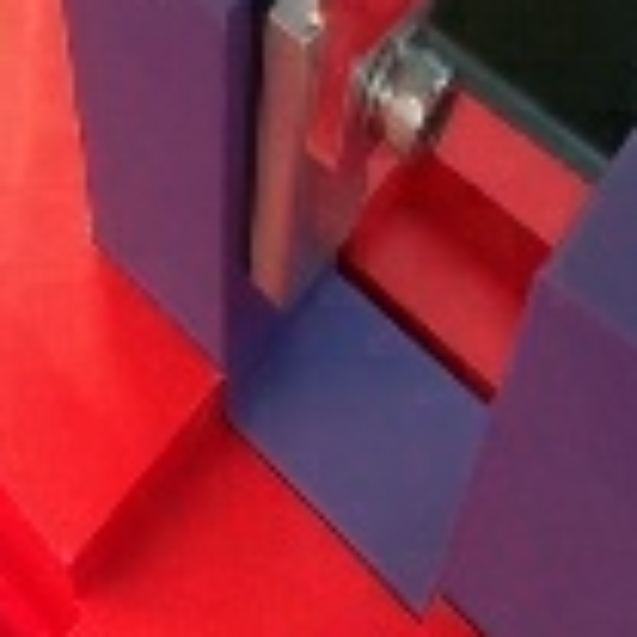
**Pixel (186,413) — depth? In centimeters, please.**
It's about 14.8 centimeters away.

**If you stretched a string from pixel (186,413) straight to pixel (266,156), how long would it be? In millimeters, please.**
It comes to 35 millimeters.

